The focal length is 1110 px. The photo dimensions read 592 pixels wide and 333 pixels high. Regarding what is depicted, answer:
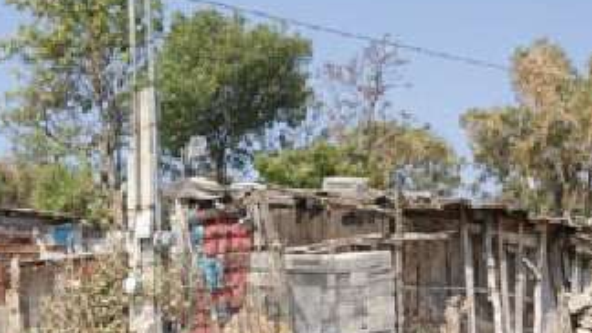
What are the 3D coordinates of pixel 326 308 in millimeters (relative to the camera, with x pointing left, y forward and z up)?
(-324, 12024, -1533)

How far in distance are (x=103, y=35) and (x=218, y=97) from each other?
9.45m

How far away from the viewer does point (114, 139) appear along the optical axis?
2711 centimetres

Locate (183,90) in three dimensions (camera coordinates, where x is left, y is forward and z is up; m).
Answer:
(3.45, 34.02, 2.32)

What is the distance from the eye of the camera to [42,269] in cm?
1249

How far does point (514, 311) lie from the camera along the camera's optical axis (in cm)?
1508

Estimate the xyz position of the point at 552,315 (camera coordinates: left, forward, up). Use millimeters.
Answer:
(-3612, 16043, -2118)

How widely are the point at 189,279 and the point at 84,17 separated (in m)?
16.0

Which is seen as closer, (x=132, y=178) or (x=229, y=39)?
(x=132, y=178)

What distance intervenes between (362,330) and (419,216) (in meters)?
1.97

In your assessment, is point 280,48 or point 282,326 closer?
point 282,326

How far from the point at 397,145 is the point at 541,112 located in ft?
12.7

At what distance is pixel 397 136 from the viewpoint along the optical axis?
31.4 m

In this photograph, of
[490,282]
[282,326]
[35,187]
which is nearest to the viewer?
[282,326]

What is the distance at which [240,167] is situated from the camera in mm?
36771

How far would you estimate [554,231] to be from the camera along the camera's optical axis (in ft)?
53.4

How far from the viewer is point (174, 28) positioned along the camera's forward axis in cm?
3647

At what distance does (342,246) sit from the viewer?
12.9m

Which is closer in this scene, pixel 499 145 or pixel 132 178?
pixel 132 178

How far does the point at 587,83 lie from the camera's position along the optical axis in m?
30.5

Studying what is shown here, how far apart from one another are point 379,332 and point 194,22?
2512cm

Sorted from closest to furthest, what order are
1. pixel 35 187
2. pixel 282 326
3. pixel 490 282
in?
pixel 282 326
pixel 490 282
pixel 35 187

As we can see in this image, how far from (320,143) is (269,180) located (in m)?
2.52
